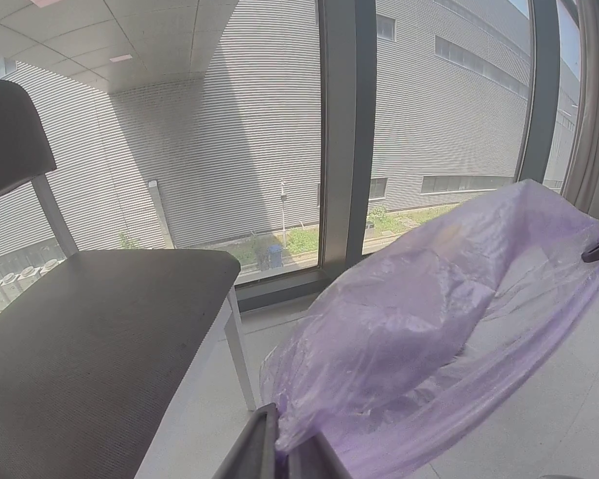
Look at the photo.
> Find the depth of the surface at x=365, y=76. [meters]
~0.592 m
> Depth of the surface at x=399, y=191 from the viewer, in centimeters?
~99.9 cm
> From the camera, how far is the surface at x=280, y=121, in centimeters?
~71.2 cm
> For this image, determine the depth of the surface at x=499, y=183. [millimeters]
~1283 mm
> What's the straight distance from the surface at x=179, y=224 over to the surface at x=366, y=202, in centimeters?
~56.5 cm
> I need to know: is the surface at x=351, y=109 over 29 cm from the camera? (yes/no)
yes
